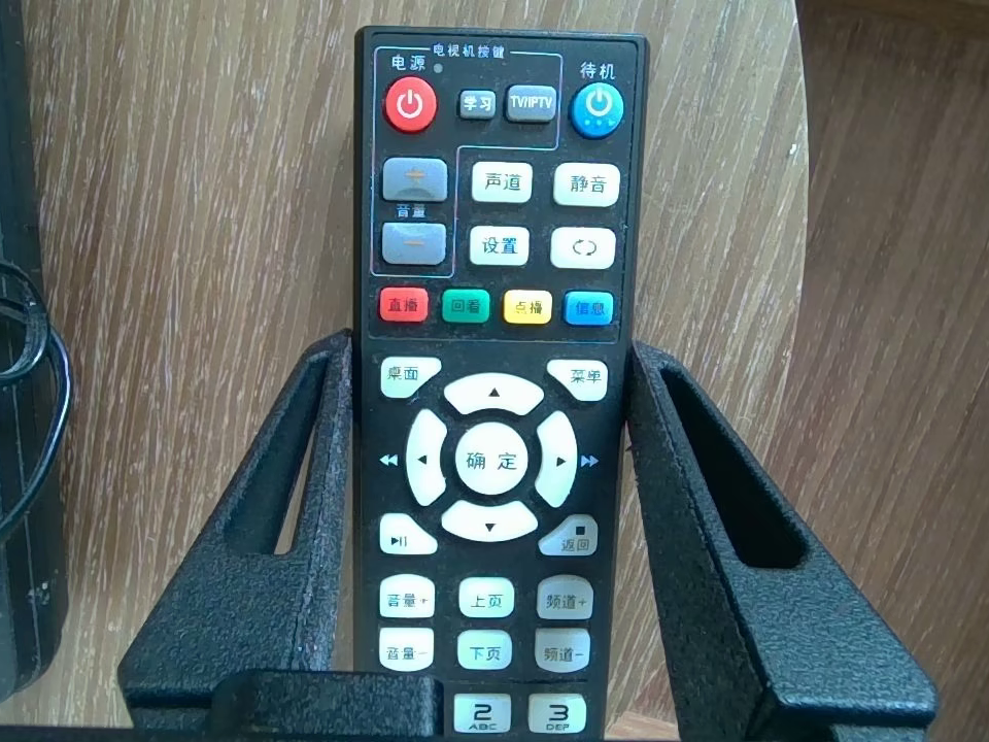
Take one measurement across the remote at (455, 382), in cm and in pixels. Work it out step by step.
Actual span ≈ 4.5 cm
Endpoints: (356, 379), (621, 388)
Span in the image = √((621 − 356)² + (388 − 379)²) = 265 px
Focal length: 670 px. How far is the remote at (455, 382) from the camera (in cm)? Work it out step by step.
Distance from the camera = focal length × actual span / span in the image = 670 × 4.5 / 265 = 11.4 cm
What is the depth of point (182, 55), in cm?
13.9
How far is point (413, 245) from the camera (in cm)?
11.1
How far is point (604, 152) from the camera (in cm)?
10.9
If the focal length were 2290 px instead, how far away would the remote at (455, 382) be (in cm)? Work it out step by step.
Distance from the camera = focal length × actual span / span in the image = 2290 × 4.5 / 265 = 38.9 cm
